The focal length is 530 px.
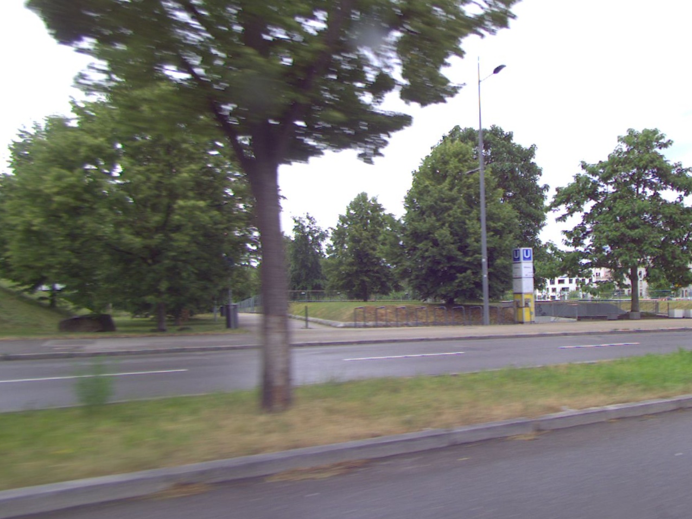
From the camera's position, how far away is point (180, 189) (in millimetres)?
16210

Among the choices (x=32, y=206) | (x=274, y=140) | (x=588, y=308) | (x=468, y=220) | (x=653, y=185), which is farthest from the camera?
(x=588, y=308)

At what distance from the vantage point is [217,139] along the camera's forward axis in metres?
5.69

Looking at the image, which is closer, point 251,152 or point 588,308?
point 251,152

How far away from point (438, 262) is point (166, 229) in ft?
40.8

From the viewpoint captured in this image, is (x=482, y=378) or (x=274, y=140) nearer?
(x=274, y=140)

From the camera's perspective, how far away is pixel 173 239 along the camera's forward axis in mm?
15390

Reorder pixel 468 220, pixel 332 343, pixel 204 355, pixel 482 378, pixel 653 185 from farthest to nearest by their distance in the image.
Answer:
pixel 653 185 → pixel 468 220 → pixel 332 343 → pixel 204 355 → pixel 482 378

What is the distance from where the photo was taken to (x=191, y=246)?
16257 millimetres

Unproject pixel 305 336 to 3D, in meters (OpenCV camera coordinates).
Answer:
(-1.07, 2.04, 14.91)

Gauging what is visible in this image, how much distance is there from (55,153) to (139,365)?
9.21 m

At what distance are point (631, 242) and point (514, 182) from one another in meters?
14.4

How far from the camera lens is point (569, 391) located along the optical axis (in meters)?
6.31

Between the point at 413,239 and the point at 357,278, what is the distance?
589 inches

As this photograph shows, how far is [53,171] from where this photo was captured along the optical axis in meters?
15.5

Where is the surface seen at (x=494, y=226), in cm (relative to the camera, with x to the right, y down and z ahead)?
(754, -163, 2642)

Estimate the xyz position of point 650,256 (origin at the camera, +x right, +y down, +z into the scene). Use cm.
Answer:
(1944, -22, 3201)

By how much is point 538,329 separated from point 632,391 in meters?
11.5

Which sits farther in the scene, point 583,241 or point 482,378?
point 583,241

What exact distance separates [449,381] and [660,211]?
26905 mm

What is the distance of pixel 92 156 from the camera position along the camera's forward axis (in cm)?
1651

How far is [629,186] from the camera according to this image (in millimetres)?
30932

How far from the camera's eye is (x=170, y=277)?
662 inches
